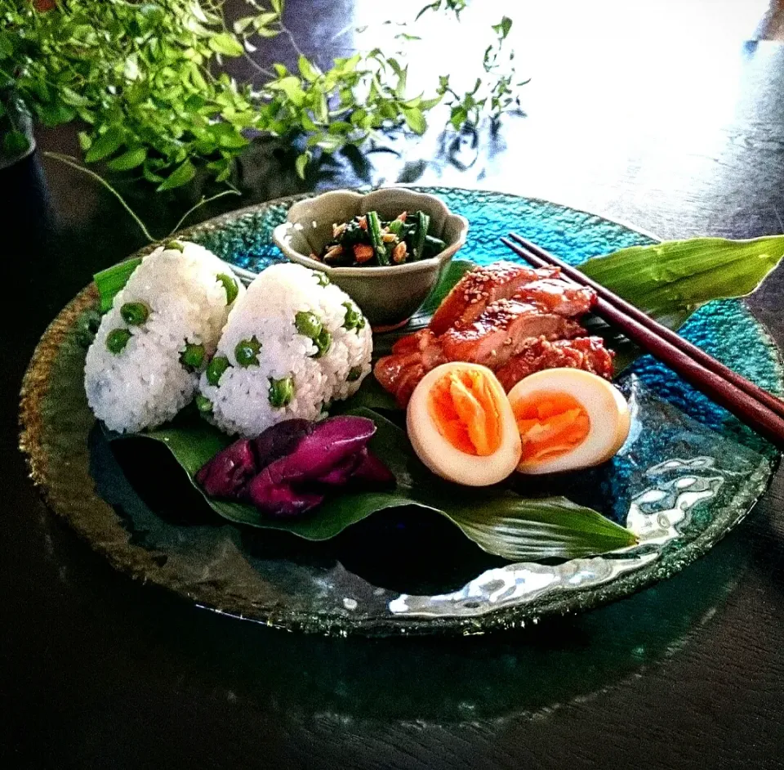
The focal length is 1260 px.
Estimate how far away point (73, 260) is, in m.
0.730
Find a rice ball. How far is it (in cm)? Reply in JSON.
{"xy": [159, 336], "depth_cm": 54.6}
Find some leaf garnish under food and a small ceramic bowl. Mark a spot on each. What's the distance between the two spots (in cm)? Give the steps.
Leaf garnish under food: pixel (420, 490), depth ≈ 52.5 cm
Small ceramic bowl: pixel (373, 282), depth ≈ 60.9 cm
Difference in the image plane ≈ 9.6 cm
Depth difference = 60.9 − 52.5 = 8.4 cm
Total distance = √(difference in the image plane² + depth difference²) = √(9.6² + 8.4²) = 12.8 cm
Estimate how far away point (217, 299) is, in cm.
56.6
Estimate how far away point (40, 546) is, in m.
0.527
